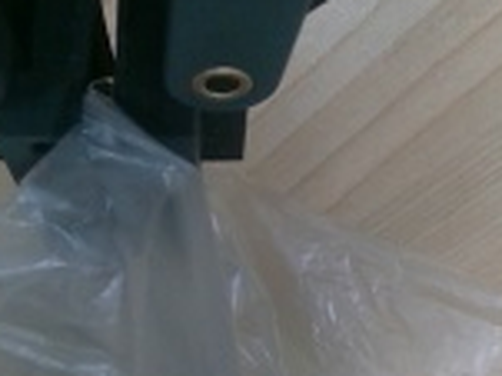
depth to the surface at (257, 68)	2.9 inches
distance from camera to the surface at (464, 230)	7.3 inches
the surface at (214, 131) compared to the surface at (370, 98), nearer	the surface at (214, 131)
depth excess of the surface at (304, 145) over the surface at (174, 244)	3.1 inches
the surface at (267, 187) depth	6.7 inches
